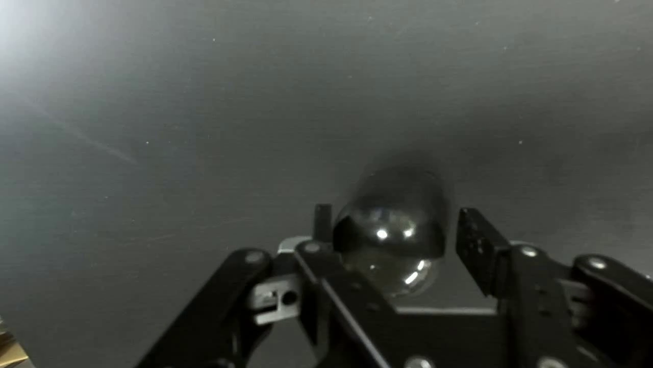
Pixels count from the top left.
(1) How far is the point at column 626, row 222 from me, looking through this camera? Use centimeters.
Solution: I'd say 17.4 centimeters.
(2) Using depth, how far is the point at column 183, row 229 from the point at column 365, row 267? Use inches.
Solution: 6.5 inches
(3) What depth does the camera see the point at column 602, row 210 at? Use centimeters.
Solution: Close to 17.6 centimeters.
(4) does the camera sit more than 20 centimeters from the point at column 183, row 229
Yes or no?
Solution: yes
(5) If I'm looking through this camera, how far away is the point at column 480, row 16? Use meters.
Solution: That's 0.165 meters.
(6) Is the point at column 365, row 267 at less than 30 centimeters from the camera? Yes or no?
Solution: yes
